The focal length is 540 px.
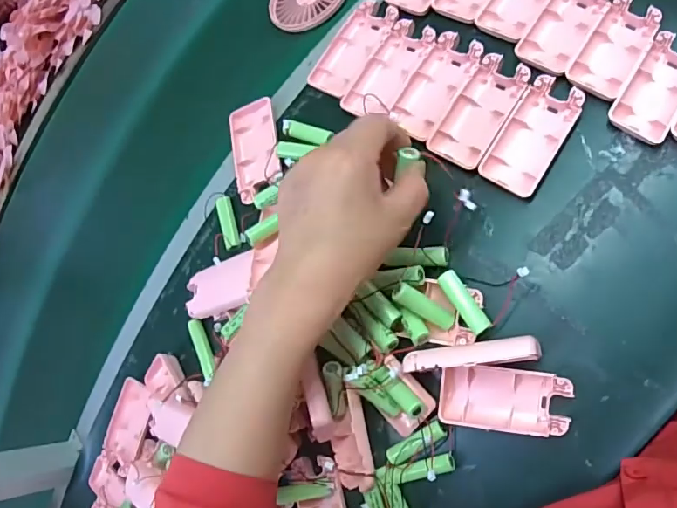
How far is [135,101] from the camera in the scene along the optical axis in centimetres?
64.4

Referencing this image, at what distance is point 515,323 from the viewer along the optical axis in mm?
368

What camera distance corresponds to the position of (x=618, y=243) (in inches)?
13.63

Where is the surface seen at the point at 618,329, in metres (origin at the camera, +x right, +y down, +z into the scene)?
(0.194, 0.050, 0.338)

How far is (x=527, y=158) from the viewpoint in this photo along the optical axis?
1.239 feet

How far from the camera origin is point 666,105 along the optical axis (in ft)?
1.11

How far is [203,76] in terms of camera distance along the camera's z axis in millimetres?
589

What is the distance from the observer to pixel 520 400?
1.153 ft

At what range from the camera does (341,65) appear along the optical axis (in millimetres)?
465

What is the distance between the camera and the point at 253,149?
1.611 feet
